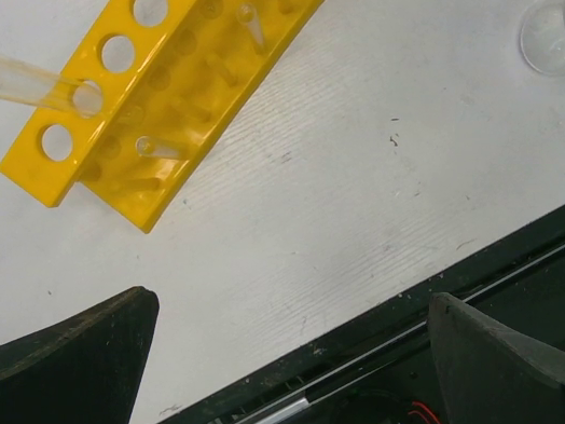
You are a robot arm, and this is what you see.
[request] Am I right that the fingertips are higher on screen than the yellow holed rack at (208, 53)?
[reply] no
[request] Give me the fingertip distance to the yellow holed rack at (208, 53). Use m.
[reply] 0.249 m
